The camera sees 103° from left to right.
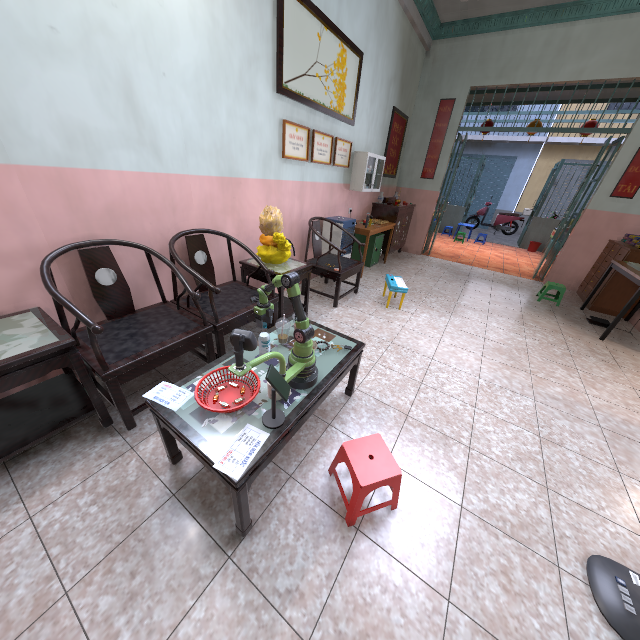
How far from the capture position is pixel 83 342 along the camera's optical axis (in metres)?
1.431

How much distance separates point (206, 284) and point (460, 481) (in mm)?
1922

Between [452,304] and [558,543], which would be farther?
[452,304]

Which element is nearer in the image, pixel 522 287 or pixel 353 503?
pixel 353 503

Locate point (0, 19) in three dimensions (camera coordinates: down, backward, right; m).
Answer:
(-1.254, -1.048, -1.333)

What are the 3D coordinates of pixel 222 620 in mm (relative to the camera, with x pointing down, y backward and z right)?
(1072, -896, -348)

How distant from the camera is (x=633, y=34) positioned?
3262 mm

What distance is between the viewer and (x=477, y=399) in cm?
195.8

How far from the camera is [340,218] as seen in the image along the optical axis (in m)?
3.535

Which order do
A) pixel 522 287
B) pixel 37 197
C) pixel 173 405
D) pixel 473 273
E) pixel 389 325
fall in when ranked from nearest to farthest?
pixel 173 405
pixel 37 197
pixel 389 325
pixel 522 287
pixel 473 273

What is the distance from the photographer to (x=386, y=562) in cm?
107.3

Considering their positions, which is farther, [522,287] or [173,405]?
[522,287]

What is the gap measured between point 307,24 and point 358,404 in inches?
130.08

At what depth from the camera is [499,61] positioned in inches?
156.46

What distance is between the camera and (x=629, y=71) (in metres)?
3.379

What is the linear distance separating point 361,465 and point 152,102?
2382 mm

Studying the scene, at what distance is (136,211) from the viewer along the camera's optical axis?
5.496 ft

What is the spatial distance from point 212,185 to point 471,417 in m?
2.668

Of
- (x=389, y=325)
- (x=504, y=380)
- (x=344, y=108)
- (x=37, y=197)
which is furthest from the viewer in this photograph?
(x=344, y=108)

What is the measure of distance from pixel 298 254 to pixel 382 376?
200.8 cm

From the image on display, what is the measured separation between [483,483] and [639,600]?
58.0cm

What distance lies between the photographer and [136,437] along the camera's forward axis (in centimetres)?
144.4

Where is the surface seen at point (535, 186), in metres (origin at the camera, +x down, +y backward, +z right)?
(-4.976, -9.361, 8.033)
